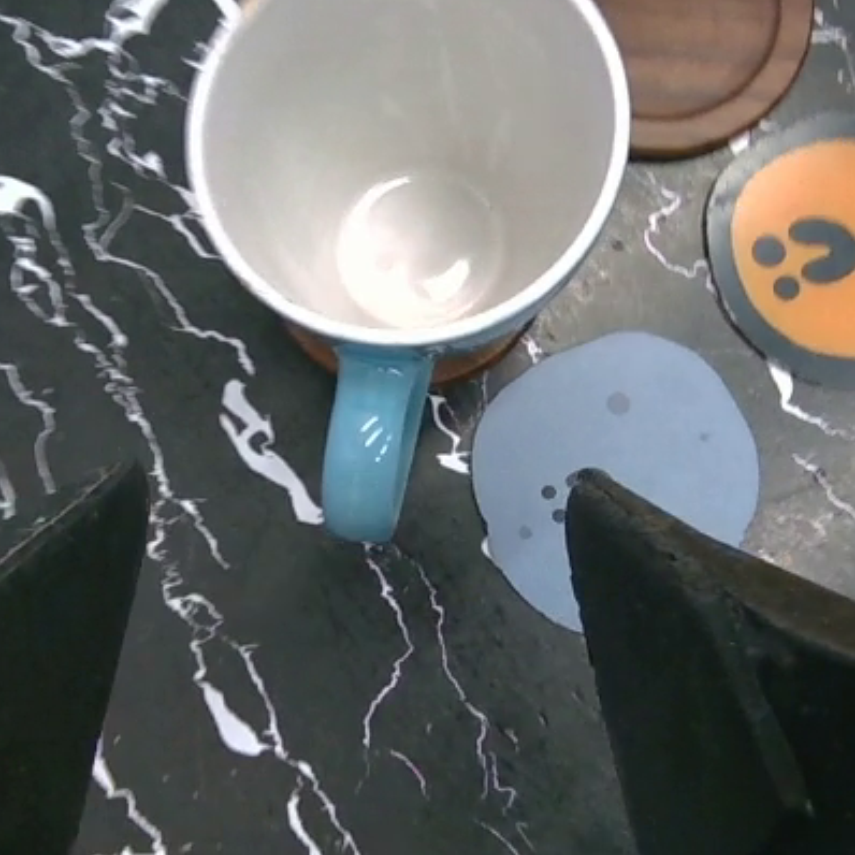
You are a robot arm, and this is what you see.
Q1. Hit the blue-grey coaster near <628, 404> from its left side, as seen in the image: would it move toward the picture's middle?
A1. No.

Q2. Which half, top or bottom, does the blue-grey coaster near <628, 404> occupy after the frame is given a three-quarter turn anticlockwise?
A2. Bottom.

